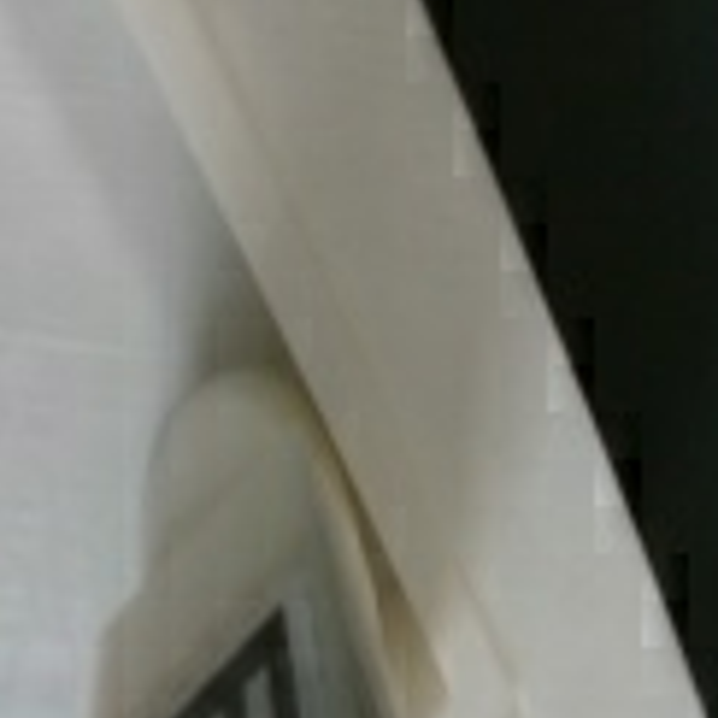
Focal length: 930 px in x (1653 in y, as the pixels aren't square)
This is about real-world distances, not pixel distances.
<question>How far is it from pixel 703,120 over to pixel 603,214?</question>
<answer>0.017 meters</answer>
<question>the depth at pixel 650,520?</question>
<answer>0.159 meters</answer>
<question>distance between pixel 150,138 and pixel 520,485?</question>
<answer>0.058 meters</answer>
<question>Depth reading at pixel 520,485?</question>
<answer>0.124 meters</answer>
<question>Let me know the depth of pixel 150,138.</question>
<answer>0.132 meters</answer>
